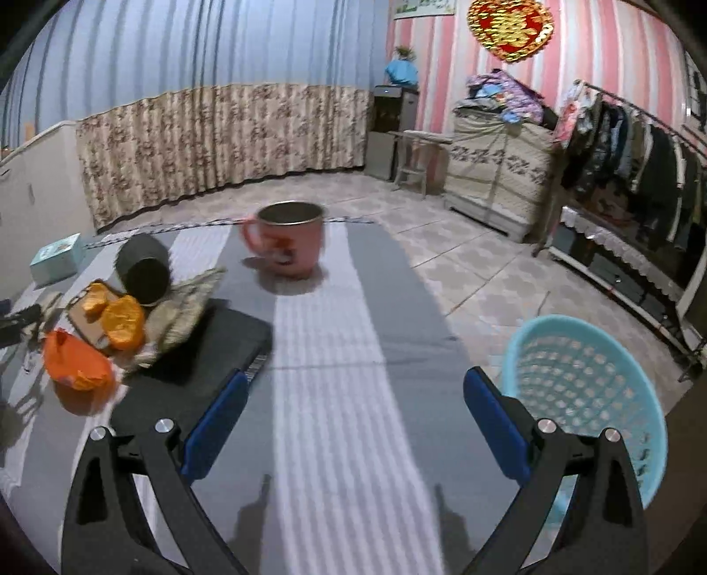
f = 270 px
Query: Which is at a greater distance from the camera, the spot at column 190, row 290 or the spot at column 313, row 192? Use a full sentence.
Result: Of the spot at column 190, row 290 and the spot at column 313, row 192, the camera is farther from the spot at column 313, row 192.
Query: Compare the depth of the spot at column 286, row 496 and the spot at column 361, row 308. Which is farther? Use a full sentence.
Result: Of the pair the spot at column 286, row 496 and the spot at column 361, row 308, the one farther out is the spot at column 361, row 308.
Query: Please tell me the depth of the spot at column 263, row 131 as seen from the camera. Use a full sentence.
Result: Measured from the camera, the spot at column 263, row 131 is 81.4 inches away.
